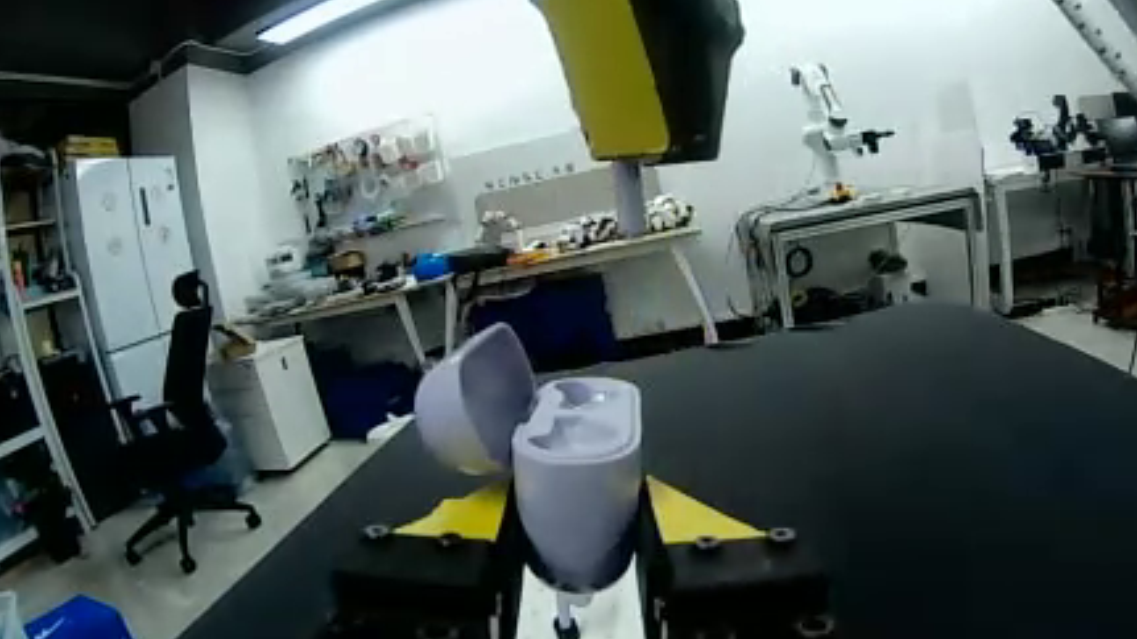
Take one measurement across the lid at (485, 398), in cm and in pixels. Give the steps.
Physical size ~ 2.2 cm
Opposite edges: (425, 376), (527, 414)
Apparent size = sqrt((527 - 425)**2 + (414 - 376)**2) = 109 px
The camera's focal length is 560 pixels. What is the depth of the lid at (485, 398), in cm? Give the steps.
Distance from the camera = focal length * physical size / apparent size = 560 * 2.2 / 109 = 11.3 cm
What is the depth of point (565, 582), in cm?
10.0
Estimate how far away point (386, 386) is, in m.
2.74
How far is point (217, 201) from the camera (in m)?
3.00
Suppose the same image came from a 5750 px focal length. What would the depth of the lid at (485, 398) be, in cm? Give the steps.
Distance from the camera = focal length * physical size / apparent size = 5750 * 2.2 / 109 = 116.1 cm
